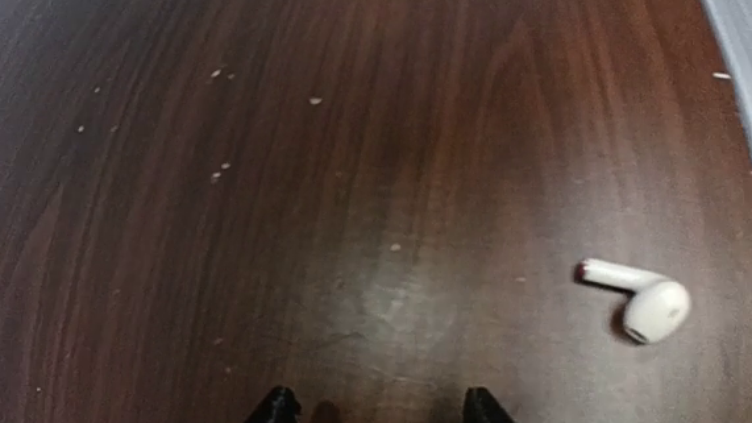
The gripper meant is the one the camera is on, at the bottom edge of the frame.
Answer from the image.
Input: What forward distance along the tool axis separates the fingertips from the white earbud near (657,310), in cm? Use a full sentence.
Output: In the pointing direction, the distance still to close between the jaws and the white earbud near (657,310) is 1.0 cm.
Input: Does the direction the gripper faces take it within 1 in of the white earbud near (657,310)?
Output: No
